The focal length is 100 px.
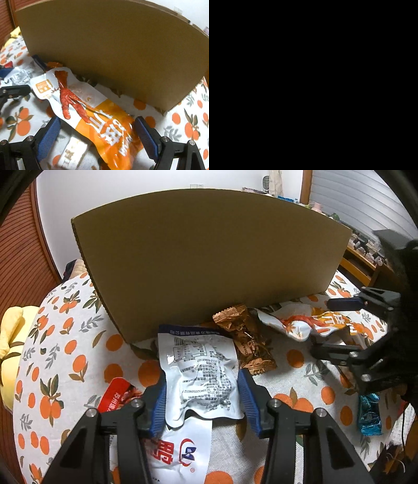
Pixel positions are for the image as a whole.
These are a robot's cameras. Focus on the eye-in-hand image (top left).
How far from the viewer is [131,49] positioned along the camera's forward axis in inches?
3.71

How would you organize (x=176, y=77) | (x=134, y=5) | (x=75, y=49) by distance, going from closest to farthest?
(x=134, y=5)
(x=176, y=77)
(x=75, y=49)

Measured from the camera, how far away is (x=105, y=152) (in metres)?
0.085

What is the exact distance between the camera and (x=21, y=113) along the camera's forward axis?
11.7 cm

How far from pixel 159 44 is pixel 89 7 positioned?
0.069 meters

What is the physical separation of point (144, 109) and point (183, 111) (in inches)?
3.23

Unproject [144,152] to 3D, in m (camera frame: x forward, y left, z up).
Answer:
(0.103, -0.052, -0.083)

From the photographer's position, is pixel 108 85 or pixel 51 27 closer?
pixel 51 27

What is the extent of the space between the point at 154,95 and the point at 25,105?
0.188 m

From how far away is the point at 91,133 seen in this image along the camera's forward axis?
9.5 centimetres

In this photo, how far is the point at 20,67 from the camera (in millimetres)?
176

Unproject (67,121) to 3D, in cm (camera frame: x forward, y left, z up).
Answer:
(9.8, 3.8, -3.8)

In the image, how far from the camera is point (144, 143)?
0.081 metres

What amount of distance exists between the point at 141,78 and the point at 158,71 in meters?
0.023

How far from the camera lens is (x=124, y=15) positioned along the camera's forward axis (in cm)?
7.1

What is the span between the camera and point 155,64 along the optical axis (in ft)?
0.306

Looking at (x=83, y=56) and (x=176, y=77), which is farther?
(x=83, y=56)

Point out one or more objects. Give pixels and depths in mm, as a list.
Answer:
- orange packet (100, 111): 113 mm
